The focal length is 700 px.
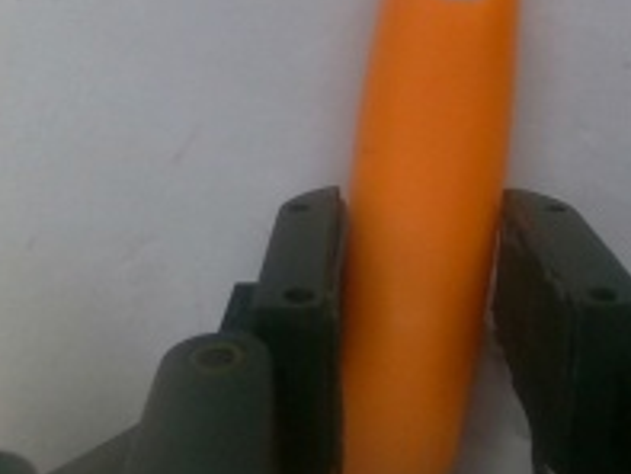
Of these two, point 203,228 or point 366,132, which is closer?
point 366,132

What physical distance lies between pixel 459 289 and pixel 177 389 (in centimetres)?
3.9

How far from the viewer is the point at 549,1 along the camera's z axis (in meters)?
0.130

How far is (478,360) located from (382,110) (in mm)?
36

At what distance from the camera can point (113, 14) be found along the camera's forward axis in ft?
0.437

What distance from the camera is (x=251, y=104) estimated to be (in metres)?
0.126

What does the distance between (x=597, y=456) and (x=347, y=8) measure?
0.305 feet

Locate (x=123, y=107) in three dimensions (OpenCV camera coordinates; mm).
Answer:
(-34, -23, 127)

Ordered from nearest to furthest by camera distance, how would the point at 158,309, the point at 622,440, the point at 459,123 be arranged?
the point at 622,440 → the point at 459,123 → the point at 158,309

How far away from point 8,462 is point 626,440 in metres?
0.059

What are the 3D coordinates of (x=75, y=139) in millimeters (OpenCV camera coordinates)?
(-42, -17, 125)

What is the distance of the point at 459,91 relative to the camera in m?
0.092

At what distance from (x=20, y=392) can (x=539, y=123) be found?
0.319ft

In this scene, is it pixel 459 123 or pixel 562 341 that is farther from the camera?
pixel 459 123

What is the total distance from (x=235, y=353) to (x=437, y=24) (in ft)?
0.176

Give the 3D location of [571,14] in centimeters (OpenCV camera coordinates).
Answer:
(5.0, -4.3, 12.9)

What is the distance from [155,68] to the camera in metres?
0.129

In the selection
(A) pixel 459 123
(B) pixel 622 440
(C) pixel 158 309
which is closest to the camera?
(B) pixel 622 440

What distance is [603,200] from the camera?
0.384ft

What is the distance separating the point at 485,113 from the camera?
93 mm

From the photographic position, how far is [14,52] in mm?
131

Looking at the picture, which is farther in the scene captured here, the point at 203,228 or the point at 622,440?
the point at 203,228

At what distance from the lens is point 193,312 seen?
114 millimetres
